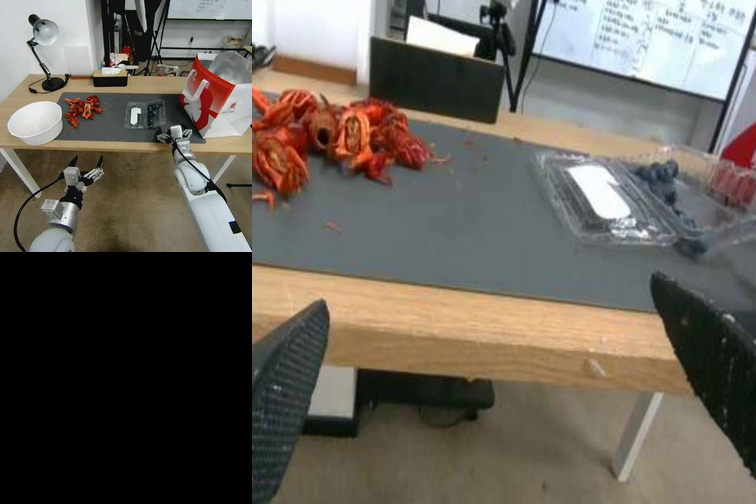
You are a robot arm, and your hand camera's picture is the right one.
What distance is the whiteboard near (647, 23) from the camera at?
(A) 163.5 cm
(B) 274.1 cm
B
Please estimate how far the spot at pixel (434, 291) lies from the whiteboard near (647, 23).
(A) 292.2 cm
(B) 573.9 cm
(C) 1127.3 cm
A
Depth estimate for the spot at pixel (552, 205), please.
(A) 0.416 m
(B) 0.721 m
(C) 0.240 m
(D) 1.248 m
A
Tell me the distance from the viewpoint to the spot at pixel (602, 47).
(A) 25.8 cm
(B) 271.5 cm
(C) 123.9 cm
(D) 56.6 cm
B
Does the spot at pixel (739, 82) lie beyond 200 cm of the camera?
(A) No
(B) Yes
B
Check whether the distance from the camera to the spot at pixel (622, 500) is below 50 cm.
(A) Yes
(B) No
B
